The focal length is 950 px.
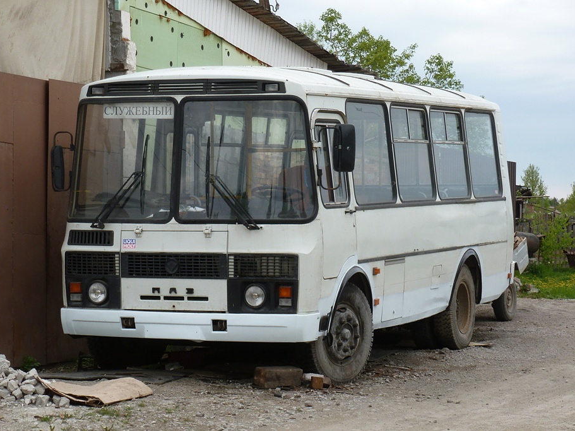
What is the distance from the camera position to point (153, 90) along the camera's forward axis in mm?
8383

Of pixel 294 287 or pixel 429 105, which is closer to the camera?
pixel 294 287

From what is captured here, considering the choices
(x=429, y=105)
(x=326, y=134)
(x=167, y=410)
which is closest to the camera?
(x=167, y=410)

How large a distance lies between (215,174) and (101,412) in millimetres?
2226

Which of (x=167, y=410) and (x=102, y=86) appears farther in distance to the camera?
(x=102, y=86)

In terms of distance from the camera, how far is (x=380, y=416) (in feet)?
24.2

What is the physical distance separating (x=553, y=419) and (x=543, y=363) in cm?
309

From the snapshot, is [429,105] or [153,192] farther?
[429,105]

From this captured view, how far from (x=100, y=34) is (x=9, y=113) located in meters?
2.92

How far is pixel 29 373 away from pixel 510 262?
7.51 m

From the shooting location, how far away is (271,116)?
26.8ft

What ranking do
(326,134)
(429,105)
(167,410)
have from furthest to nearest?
1. (429,105)
2. (326,134)
3. (167,410)

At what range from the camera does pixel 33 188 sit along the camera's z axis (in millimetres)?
9839

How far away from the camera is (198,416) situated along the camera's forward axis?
7042mm

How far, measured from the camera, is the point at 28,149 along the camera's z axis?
979cm

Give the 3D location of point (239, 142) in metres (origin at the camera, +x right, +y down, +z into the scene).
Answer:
(-0.41, -0.62, 8.10)

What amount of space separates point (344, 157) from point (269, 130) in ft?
2.24

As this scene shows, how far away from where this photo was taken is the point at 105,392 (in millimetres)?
7516

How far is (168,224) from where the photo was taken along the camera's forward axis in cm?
815

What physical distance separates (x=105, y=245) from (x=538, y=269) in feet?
58.1

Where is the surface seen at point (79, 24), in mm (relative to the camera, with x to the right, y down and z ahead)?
(-2629, -2421, 12050)

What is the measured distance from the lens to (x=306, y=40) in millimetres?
17007

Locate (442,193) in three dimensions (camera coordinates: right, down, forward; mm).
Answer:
(1766, -251, 10886)
